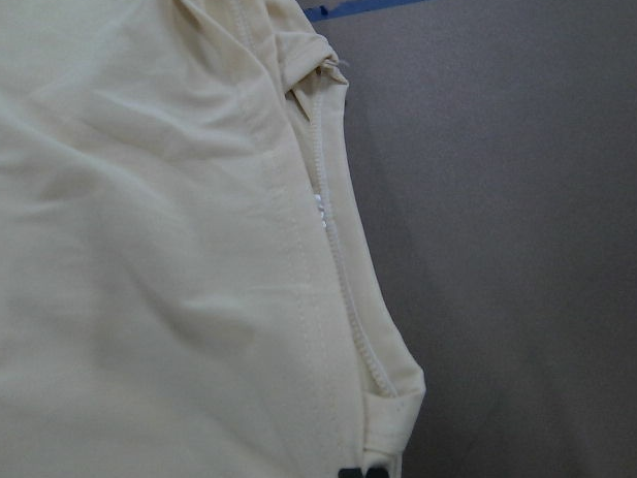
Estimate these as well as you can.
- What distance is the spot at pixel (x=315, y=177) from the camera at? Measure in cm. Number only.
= 23.6
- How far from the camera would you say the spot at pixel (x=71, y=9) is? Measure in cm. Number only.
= 28.5
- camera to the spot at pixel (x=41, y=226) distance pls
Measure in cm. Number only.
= 23.1
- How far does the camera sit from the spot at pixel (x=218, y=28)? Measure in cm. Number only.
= 26.4
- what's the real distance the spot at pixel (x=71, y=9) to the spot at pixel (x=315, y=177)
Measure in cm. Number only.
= 18.7
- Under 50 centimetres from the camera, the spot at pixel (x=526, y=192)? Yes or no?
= Yes
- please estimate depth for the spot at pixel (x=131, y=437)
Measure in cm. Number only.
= 19.9
